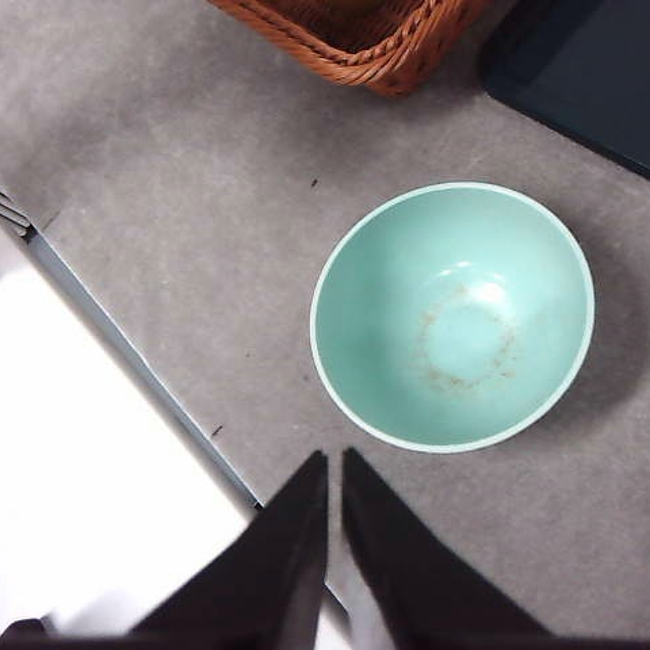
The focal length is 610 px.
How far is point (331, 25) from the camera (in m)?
0.397
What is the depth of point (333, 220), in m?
0.359
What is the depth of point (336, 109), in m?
0.383
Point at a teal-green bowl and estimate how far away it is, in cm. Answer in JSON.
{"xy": [451, 318], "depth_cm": 31.0}
